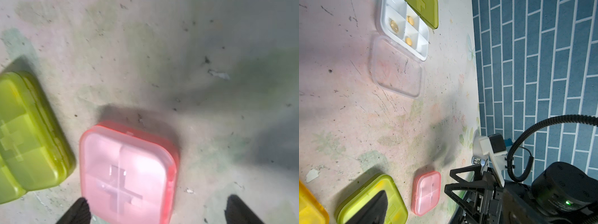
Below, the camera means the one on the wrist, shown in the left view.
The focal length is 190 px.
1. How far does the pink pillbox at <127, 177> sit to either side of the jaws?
1.7 cm to the left
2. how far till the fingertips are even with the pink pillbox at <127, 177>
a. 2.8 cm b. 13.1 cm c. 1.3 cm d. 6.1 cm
a.
